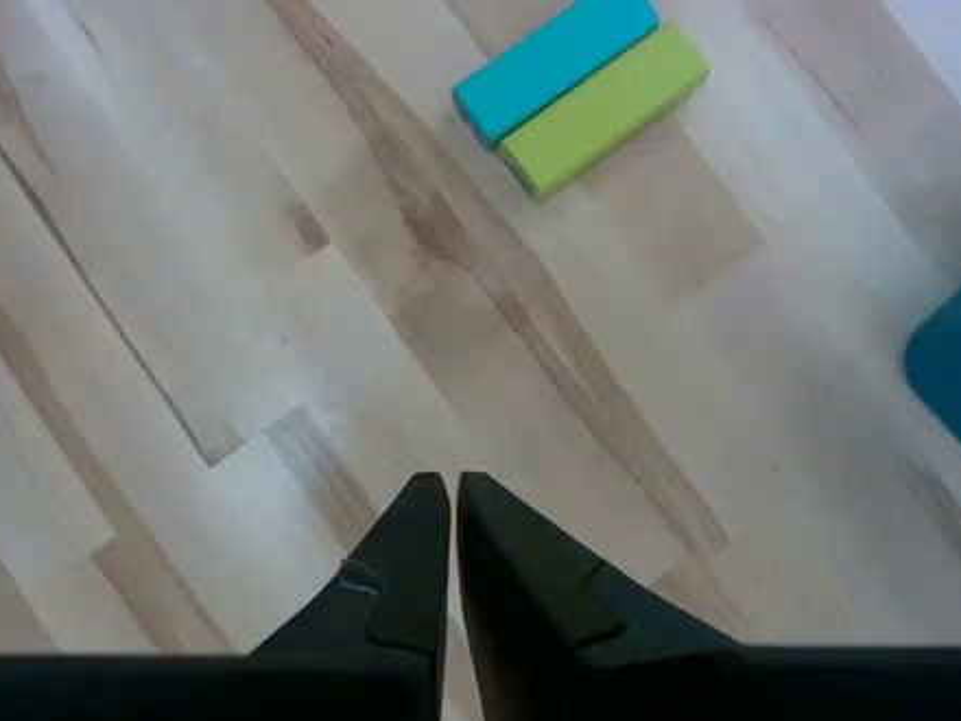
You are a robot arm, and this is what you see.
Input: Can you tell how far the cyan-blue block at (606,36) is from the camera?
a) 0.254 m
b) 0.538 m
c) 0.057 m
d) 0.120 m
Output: a)
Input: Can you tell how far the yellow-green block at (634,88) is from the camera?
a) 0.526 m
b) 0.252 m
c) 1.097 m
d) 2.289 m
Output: b)
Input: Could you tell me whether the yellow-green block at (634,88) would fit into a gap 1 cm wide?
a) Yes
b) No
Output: b)
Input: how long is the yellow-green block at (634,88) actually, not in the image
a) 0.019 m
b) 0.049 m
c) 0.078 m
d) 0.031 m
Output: c)
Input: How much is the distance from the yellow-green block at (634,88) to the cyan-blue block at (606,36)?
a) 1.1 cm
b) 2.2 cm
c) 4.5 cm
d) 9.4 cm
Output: b)
